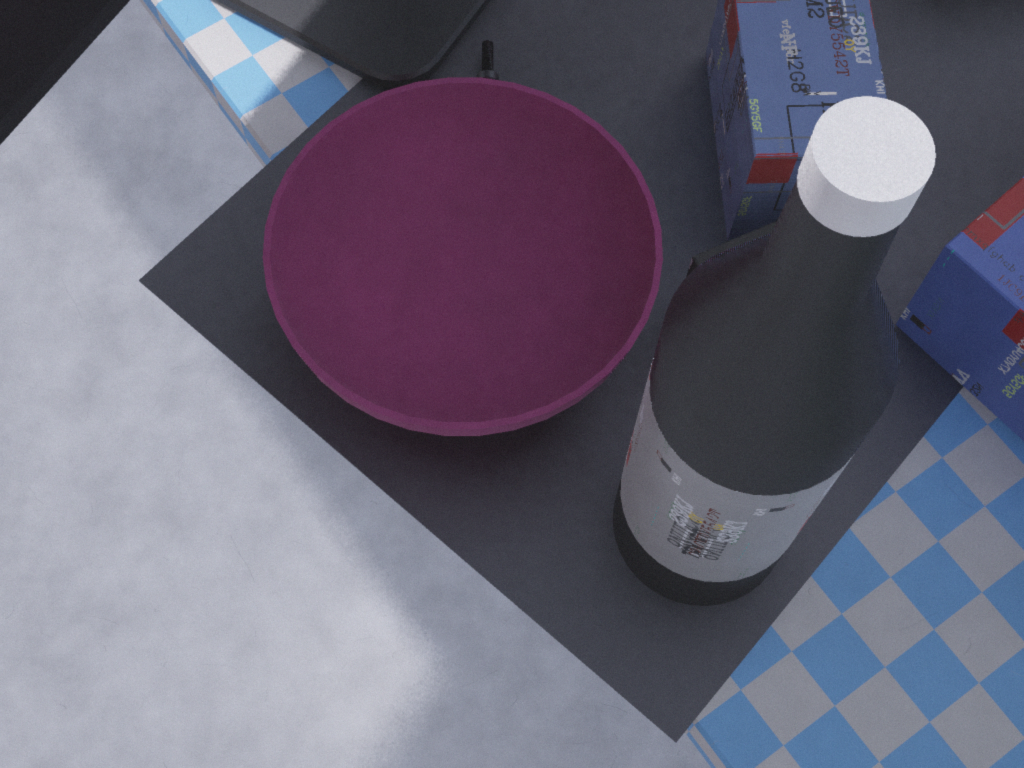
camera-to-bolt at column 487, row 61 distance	27.4 inches
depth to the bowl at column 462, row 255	25.9 inches
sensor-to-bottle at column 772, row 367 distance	15.9 inches
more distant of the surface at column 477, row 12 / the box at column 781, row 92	the surface at column 477, row 12
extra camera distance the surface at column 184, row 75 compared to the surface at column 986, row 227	37.9 inches
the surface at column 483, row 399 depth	24.5 inches
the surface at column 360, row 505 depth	53.3 inches
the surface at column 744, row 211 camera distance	25.3 inches
